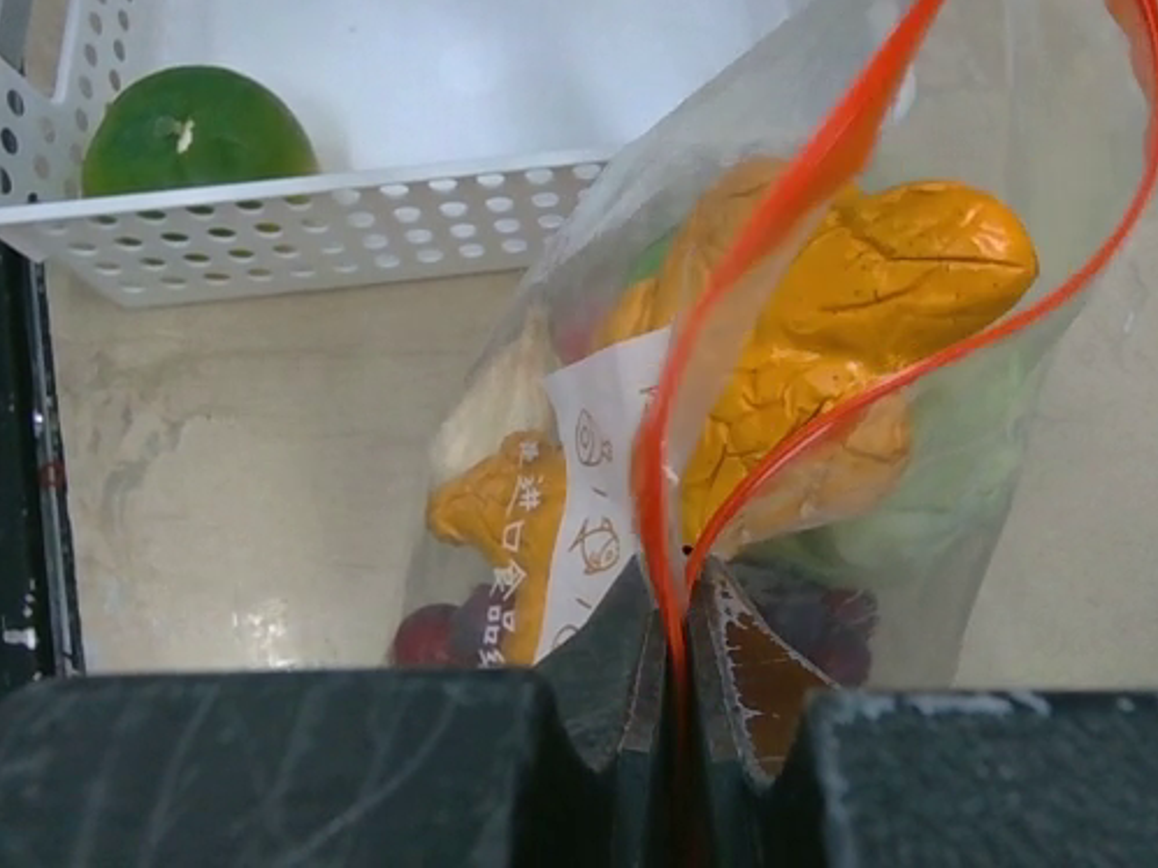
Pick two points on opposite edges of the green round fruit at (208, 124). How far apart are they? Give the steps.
Actual size ≈ 6.3 cm
Opposite edges: (96, 135), (292, 117)
Size in the image = √((292 - 96)² + (135 - 117)²) = 197 px
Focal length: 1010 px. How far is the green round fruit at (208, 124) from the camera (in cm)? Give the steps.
Depth = focal length · actual size / size in the image = 1010 · 6.3 / 197 = 32.3 cm
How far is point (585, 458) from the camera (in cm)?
16.7
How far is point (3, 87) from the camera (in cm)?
31.7
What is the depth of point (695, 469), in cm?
15.4
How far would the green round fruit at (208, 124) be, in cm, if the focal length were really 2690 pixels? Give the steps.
Depth = focal length · actual size / size in the image = 2690 · 6.3 / 197 = 86.0 cm
